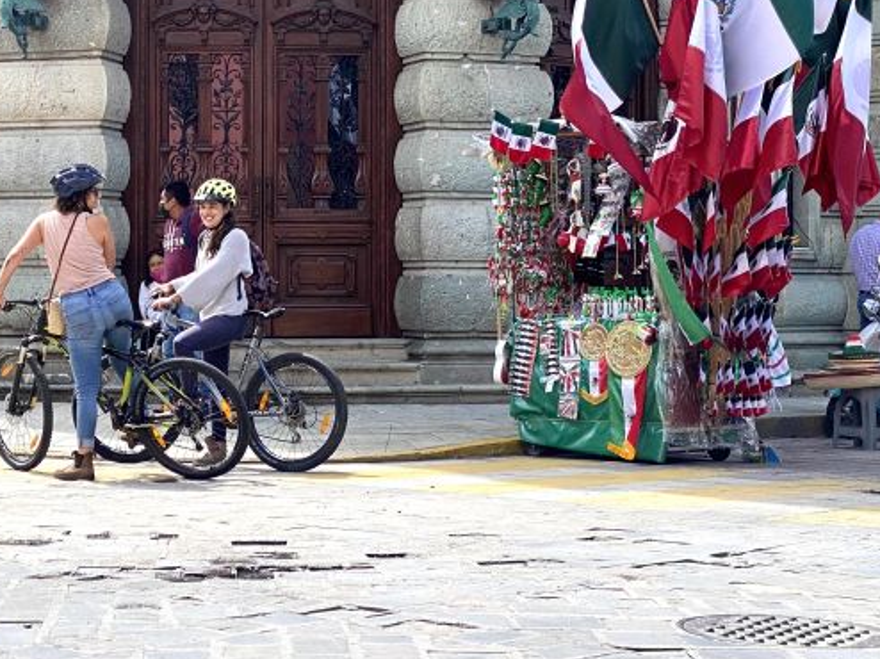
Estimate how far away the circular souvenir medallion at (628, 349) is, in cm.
1356.2
